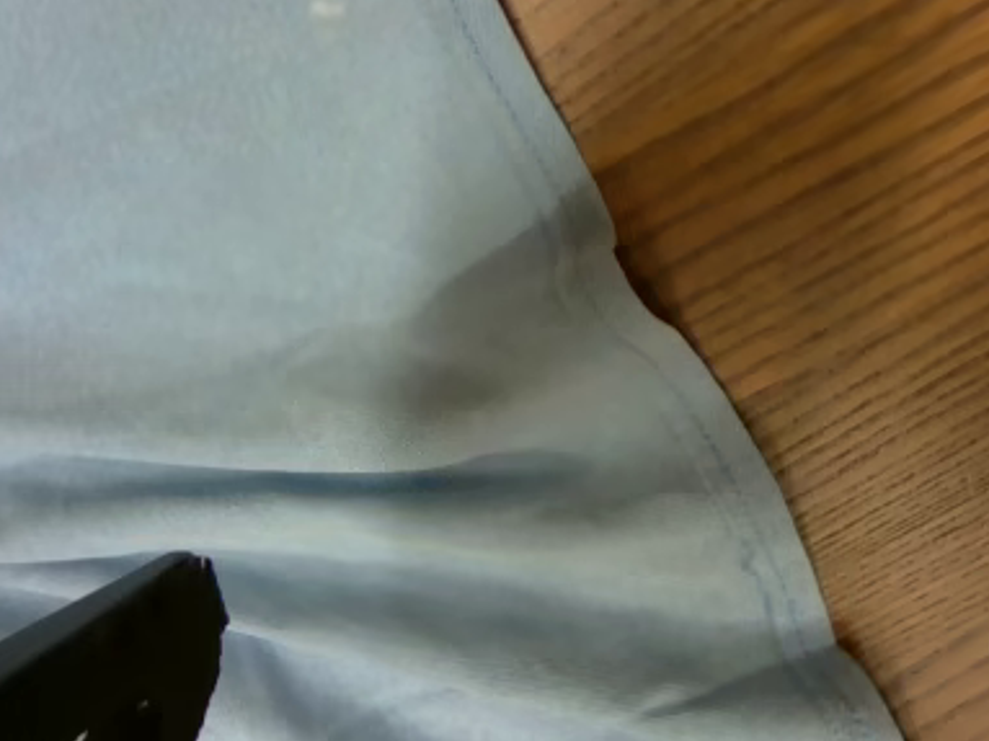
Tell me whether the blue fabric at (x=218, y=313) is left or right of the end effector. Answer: Left.
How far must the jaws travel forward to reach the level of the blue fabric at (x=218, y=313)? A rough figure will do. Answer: About 0.11 m.
